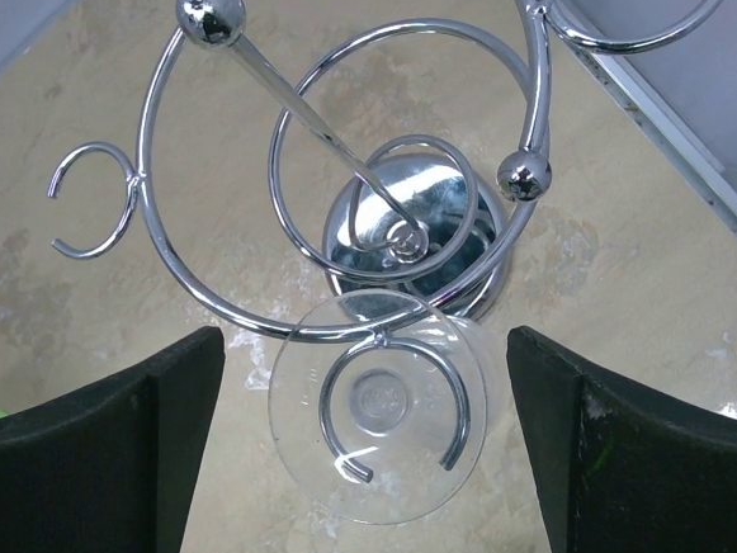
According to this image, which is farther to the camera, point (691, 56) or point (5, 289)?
point (5, 289)

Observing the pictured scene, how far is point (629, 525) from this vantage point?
7.9cm

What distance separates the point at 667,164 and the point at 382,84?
228mm

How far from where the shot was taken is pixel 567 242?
0.36 m

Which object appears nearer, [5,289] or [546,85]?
[546,85]

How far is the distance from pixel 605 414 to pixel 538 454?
0.04 meters

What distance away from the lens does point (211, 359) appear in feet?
0.45

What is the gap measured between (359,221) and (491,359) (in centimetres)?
14.5

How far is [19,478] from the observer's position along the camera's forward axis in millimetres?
62

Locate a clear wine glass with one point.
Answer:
(379, 417)

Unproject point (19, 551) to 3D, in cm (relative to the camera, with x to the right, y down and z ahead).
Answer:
(-4.7, 3.7, 6.6)

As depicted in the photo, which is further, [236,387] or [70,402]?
[236,387]

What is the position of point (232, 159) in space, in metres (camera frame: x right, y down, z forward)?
(-0.123, -0.106, 0.453)

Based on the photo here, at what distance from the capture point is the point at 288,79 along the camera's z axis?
0.45 metres

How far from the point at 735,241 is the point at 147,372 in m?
0.38

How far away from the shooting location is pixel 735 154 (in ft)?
1.19

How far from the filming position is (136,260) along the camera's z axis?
0.47m

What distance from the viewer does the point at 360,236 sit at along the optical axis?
386 mm
